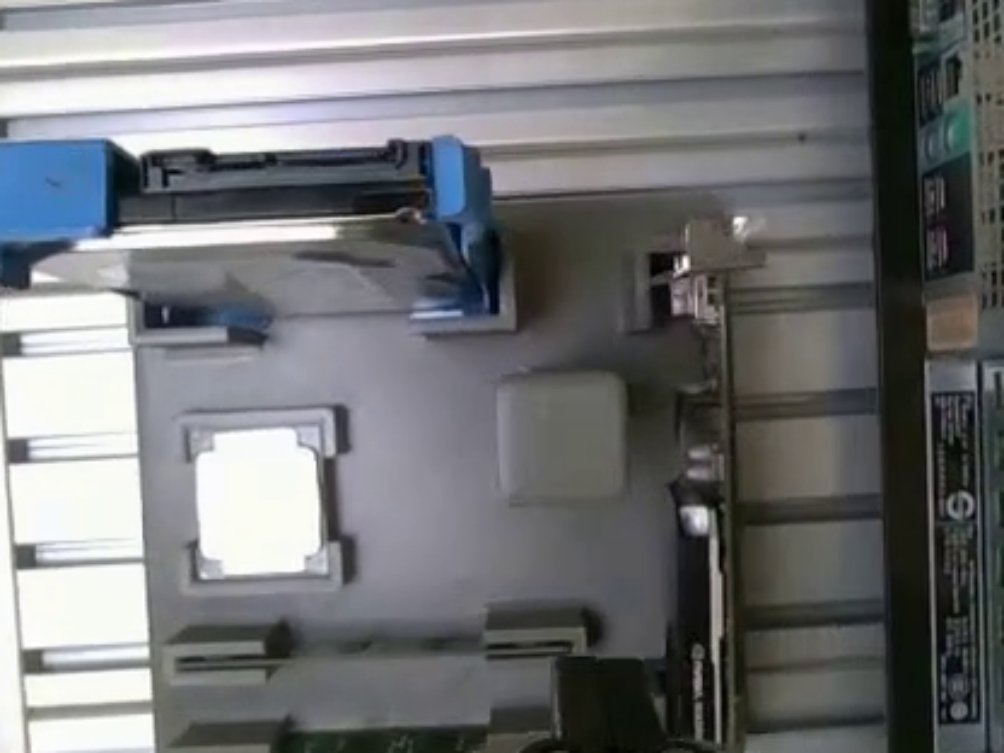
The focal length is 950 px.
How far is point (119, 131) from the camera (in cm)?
35.2
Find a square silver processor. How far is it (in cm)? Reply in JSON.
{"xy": [257, 462], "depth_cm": 33.0}
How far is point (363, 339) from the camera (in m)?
0.343
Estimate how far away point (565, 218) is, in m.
0.344
